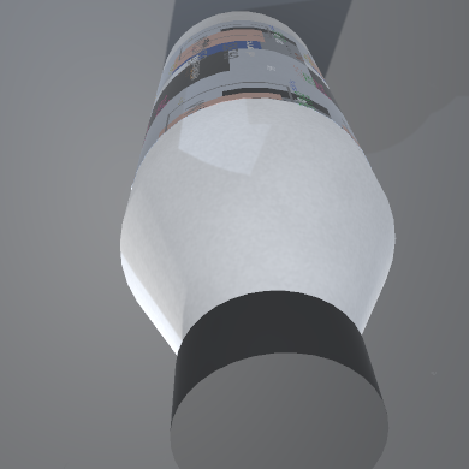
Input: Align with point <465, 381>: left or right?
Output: Right.
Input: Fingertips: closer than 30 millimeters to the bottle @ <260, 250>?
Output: Yes.
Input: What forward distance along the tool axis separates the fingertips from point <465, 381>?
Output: About 141 millimeters.
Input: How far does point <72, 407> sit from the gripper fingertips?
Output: About 221 millimeters.
